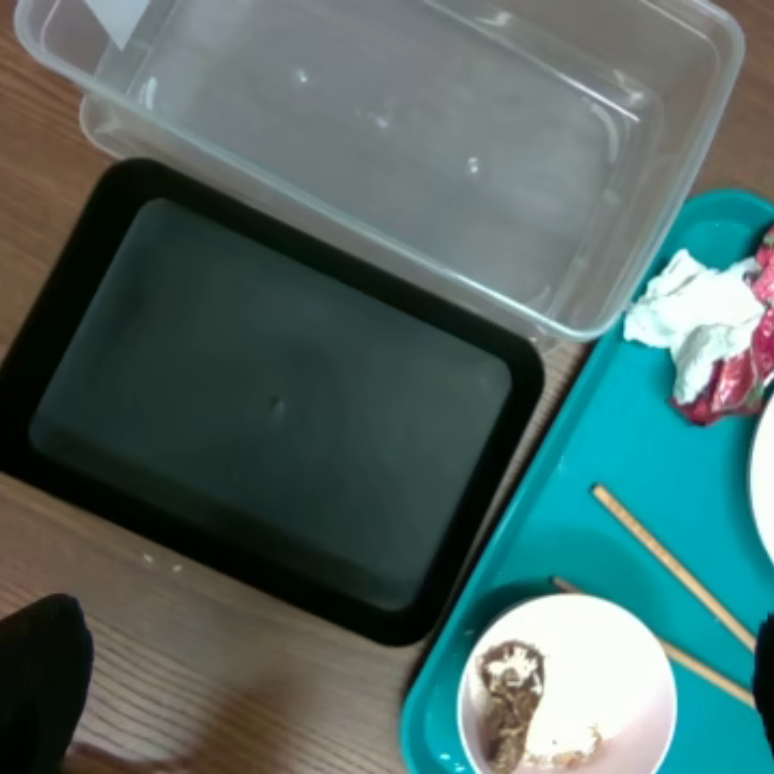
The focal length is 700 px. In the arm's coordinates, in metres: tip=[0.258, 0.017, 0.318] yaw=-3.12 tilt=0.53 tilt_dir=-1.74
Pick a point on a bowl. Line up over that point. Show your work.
Bowl: at (607, 667)
Going straight down, the gripper lands at: (364, 483)
Offset right in the image ≈ 0.139 m
Offset up in the image ≈ -0.104 m
Image right, in the arm's axes = (cos(yaw), sin(yaw)) = (cos(-3.12), sin(-3.12)) = (-1.000, -0.022)
Image up, in the arm's axes = (-sin(yaw), cos(yaw)) = (0.022, -1.000)
Move = offset right × image right + offset up × image up = 0.139 × (-1.000, -0.022) + (-0.104) × (0.022, -1.000) = (-0.141, 0.101) m
Goal = tip + move = (0.258, 0.017) + (-0.141, 0.101) = (0.117, 0.118) m
Length of the move = √((-0.141)² + 0.101²) = 0.173 m
Lined up before the move (within 0.02 m)? 0.173 ≥ 0.02, so no
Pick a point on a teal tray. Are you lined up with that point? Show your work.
Teal tray: at (622, 441)
Going straight down, the gripper lands at: (364, 483)
Offset right in the image ≈ 0.158 m
Offset up in the image ≈ 0.026 m
Image right, in the arm's axes = (cos(yaw), sin(yaw)) = (cos(-3.12), sin(-3.12)) = (-1.000, -0.022)
Image up, in the arm's axes = (-sin(yaw), cos(yaw)) = (0.022, -1.000)
Move = offset right × image right + offset up × image up = 0.158 × (-1.000, -0.022) + 0.026 × (0.022, -1.000) = (-0.157, -0.029) m
Goal = tip + move = (0.258, 0.017) + (-0.157, -0.029) = (0.101, -0.012) m
Length of the move = √((-0.157)² + (-0.029)²) = 0.160 m
Lined up (within 0.02 m)? 0.160 ≥ 0.02, so no
